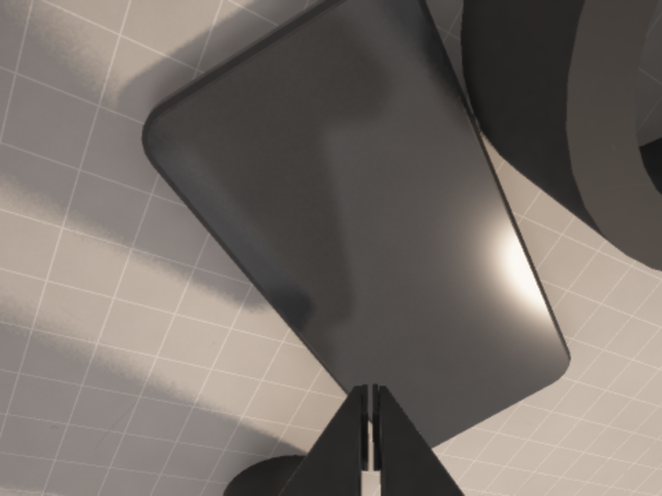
In this image, the depth of the spot at 177,318 is roughly 15.2 cm.
The distance between the lens and the phone near 367,210 is 13.5 cm.
The spot at 363,376 and the phone near 367,210 sit about 5.9 cm from each other.
In this image, the depth of the spot at 520,367 is roughly 17.4 cm.
